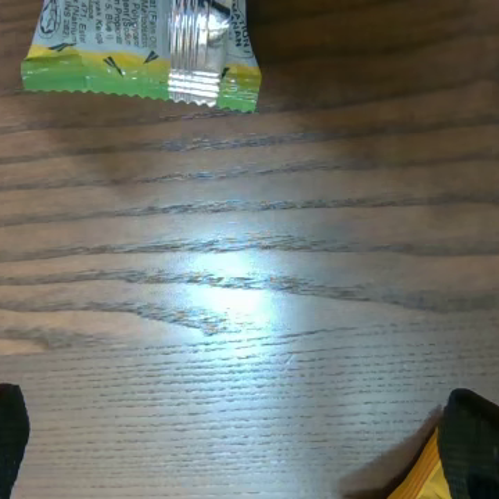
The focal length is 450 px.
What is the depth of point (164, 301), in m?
0.153
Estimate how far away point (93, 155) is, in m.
0.135
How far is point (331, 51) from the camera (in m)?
0.117
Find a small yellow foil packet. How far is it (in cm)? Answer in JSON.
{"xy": [157, 49], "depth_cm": 10.3}
